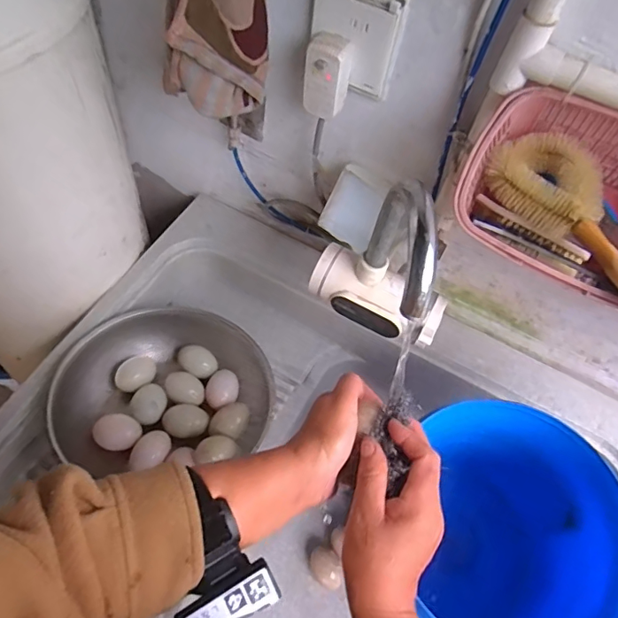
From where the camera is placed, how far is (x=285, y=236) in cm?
81.0

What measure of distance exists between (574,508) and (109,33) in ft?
2.785

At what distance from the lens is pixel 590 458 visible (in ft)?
1.813

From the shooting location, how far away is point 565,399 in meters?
0.695

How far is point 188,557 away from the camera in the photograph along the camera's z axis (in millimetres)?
325

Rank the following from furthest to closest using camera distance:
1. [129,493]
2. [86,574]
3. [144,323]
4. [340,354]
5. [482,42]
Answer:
[340,354] → [144,323] → [482,42] → [129,493] → [86,574]

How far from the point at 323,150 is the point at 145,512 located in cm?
46.9

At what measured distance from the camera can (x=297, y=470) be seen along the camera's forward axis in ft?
1.244

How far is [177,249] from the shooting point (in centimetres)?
76.4

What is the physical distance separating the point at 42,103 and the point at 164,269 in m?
0.314

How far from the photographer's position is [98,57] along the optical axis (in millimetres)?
536

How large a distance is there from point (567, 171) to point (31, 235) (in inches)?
21.98

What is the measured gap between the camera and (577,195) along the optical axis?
1.384ft

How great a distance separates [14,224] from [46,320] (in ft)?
0.615

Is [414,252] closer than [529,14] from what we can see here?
Yes

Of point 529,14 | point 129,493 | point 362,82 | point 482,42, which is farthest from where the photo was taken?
point 362,82

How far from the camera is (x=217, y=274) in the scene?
0.807 m

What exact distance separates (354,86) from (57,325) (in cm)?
51.1

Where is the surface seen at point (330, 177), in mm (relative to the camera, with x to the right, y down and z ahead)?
(28, -171, 645)

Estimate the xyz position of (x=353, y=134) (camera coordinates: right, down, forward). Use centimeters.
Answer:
(5.4, -21.3, 60.2)

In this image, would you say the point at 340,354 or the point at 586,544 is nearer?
the point at 586,544

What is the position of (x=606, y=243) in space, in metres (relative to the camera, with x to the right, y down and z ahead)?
(0.244, -0.053, 0.406)

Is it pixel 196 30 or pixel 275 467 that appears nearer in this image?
pixel 275 467
